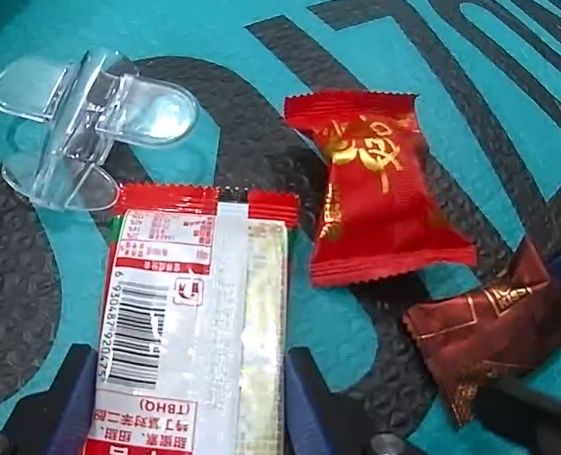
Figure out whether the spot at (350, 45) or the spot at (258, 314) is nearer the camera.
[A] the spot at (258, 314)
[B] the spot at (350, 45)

A

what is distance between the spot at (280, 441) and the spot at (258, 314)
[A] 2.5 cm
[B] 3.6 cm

B

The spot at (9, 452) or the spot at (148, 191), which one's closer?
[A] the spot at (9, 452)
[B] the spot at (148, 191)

A

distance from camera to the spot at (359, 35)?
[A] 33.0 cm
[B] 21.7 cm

B

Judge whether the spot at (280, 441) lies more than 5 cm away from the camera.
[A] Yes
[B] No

A

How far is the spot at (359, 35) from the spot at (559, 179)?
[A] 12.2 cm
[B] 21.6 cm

A

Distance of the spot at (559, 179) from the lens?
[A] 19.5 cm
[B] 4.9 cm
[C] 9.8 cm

A

